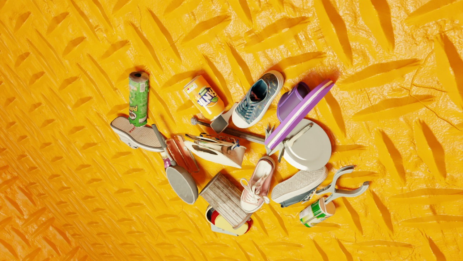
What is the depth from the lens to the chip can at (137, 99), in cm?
125.4
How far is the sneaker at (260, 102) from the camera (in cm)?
99.6
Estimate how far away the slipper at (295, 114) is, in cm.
93.8
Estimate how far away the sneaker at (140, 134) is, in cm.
138.8
